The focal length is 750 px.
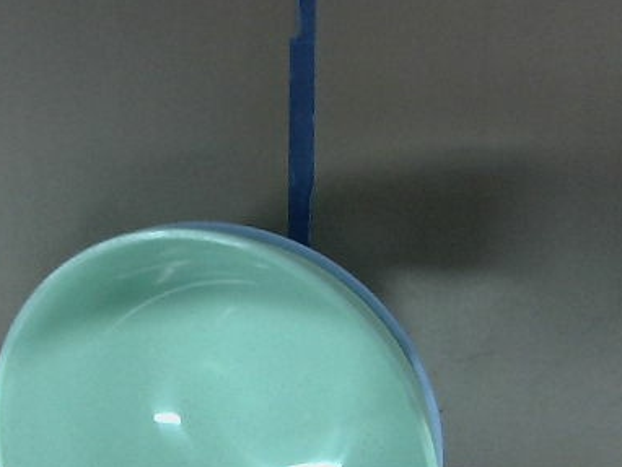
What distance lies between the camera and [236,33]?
312 mm

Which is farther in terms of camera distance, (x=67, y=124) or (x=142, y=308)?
(x=67, y=124)

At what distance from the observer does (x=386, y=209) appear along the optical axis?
31.1cm

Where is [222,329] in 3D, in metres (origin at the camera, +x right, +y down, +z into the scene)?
(-0.035, 0.038, 0.292)

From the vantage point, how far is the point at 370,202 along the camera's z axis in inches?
12.23

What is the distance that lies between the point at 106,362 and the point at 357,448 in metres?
0.101

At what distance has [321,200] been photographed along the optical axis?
311 millimetres

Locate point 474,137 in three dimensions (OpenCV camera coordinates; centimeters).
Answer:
(6.5, -3.8, 30.6)

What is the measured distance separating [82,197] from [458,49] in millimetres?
167

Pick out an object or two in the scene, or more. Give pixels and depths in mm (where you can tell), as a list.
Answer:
- green bowl (222,458): 295 mm
- blue bowl (407,350)

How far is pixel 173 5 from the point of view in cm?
31.3

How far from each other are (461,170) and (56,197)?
0.172 metres

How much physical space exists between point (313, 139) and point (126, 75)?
8.3 cm

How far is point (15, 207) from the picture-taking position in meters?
0.326

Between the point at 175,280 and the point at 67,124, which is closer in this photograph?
the point at 175,280

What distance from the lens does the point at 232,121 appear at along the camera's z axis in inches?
12.38

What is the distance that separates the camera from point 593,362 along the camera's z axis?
1.017 ft
